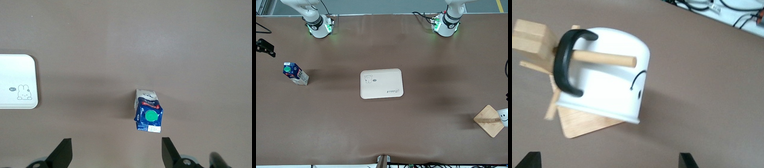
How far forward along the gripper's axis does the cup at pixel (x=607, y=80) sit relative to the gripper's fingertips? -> 2.6in
